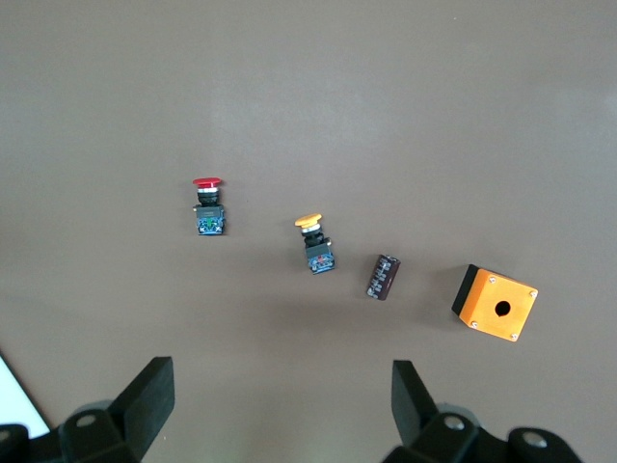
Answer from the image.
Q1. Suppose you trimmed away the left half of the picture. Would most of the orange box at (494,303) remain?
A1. yes

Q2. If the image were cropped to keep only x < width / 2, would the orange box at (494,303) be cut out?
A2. yes

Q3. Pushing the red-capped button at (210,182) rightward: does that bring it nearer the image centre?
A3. yes

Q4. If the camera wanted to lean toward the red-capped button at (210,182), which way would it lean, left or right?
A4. left

